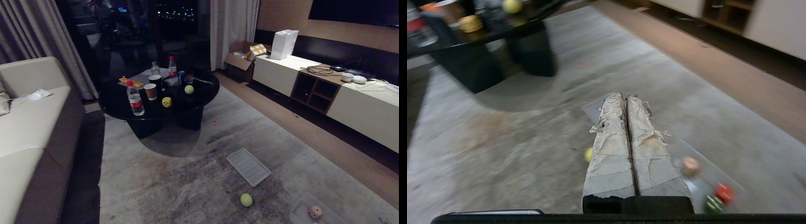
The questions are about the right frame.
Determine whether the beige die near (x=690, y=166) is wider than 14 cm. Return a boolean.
False
